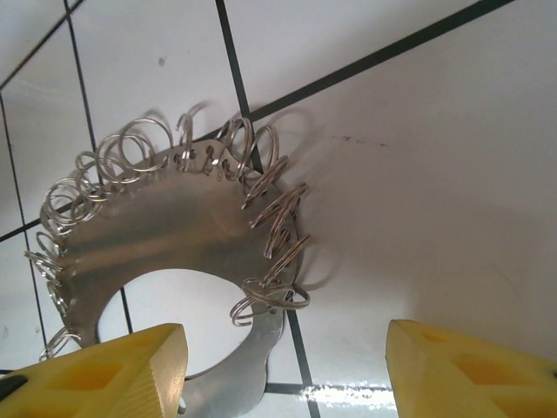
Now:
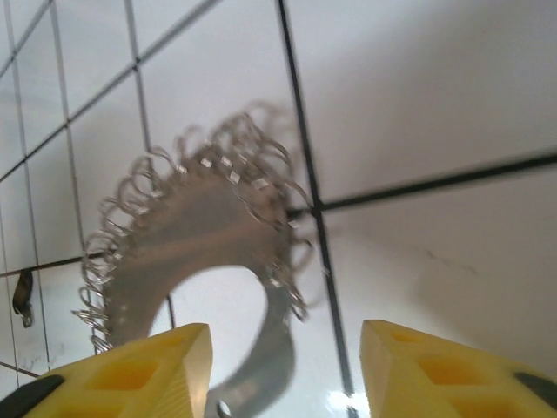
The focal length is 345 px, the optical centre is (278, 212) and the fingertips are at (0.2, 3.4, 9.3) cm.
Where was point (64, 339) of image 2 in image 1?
[8, 321]
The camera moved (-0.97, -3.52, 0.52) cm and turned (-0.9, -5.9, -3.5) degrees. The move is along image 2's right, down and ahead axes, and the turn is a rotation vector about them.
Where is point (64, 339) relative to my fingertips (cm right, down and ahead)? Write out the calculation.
Match in image 1: (8, 321)
Lens distortion: small
Corrected for the turn = (8, 321) rotated by (0.9, 5.9, 3.5) degrees = (57, 293)
Shift in y = 293 - 339 = -46 px
Pixels from centre = 293 - 212 = 81 px
Depth = (focal length * move down - pixels from centre * move ahead) / shift = (345 * (-3.52) - 81 * 0.52) / (-46) = (-1214.4 - 42.12) / (-46) = -1256.52 / (-46) = 27.3 cm
Right of the camera: about -17.2 cm
Down from the camera: about 10.1 cm
From the fingertips = (right, down, depth) - fingertips = (-17.2, 10.1, 27.3) - (0.2, 3.4, 9.3) = (-17.4, 6.7, 18.0) cm
Is that point where the fingertips would close? no
